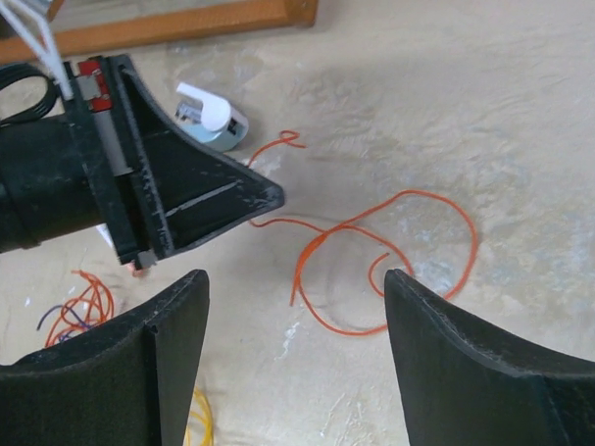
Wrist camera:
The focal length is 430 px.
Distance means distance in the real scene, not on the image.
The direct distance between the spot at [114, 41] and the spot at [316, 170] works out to 224 millimeters.
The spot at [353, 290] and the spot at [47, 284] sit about 280 millimeters from each other.
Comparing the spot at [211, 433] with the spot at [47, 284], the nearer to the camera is the spot at [211, 433].
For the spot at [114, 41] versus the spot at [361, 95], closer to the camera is the spot at [361, 95].
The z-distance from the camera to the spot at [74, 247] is 374 millimeters.
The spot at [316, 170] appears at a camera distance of 301 millimeters.
